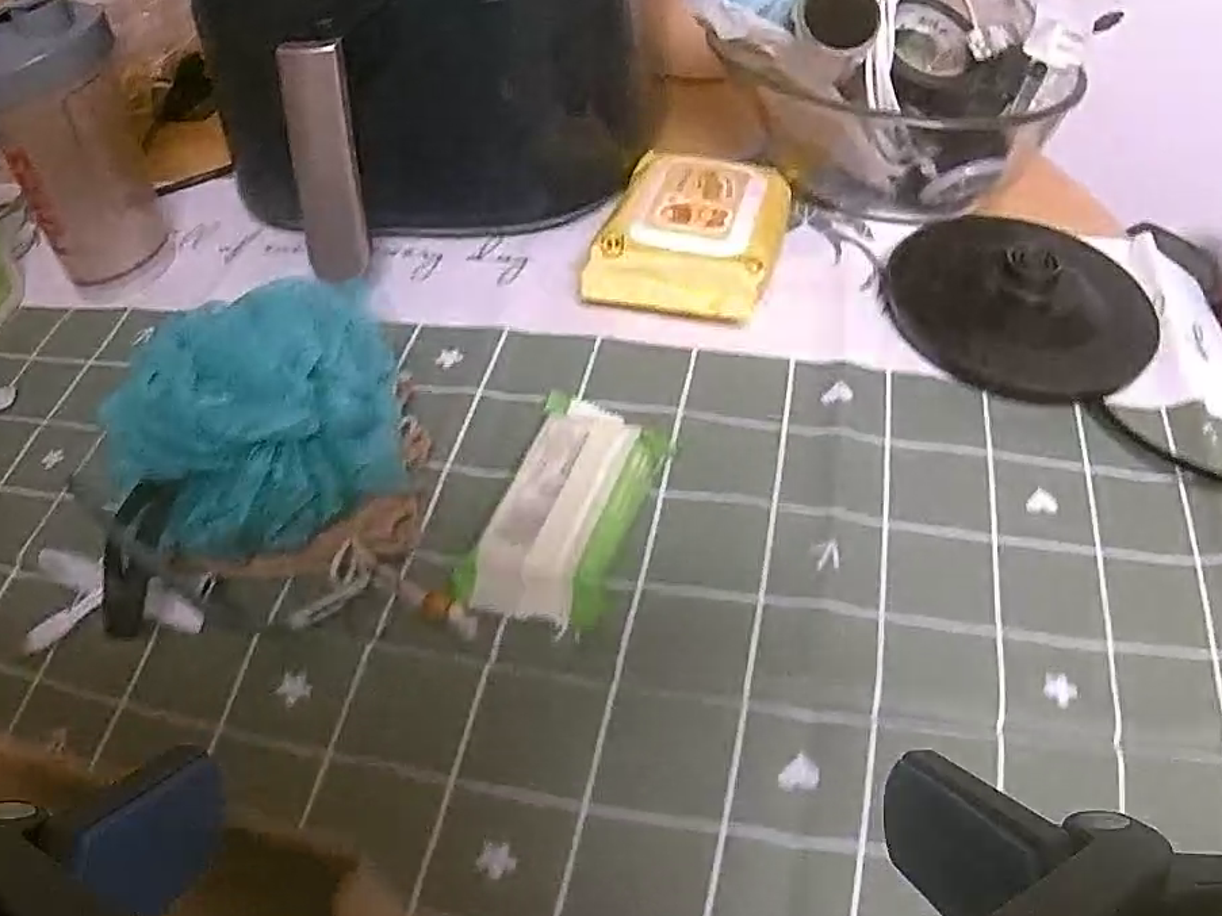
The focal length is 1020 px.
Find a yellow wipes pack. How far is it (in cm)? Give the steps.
Position in the image: (689, 241)
Edges: (606, 224), (780, 249)
Size in the image = sqrt((780 - 606)^2 + (249 - 224)^2) = 176 px
Physical size ≈ 9.2 cm
Distance = focal length * physical size / size in the image = 1020 * 9.2 / 176 = 53.3 cm
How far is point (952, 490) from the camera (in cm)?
42.3
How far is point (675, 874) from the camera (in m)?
0.325
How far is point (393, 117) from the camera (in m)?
0.510
